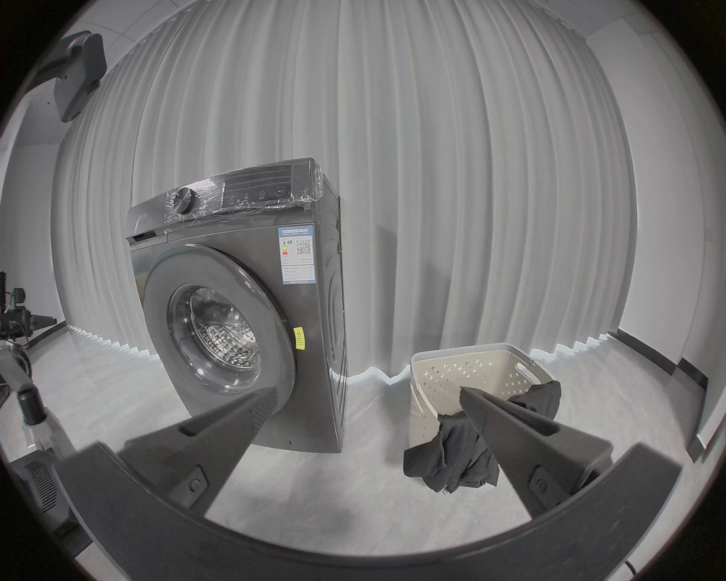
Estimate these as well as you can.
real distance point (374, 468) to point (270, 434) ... 0.359 meters
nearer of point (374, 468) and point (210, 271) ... Point (210, 271)
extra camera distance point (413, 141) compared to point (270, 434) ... 0.141 meters
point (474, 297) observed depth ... 0.846 meters
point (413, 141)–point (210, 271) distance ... 0.818 meters
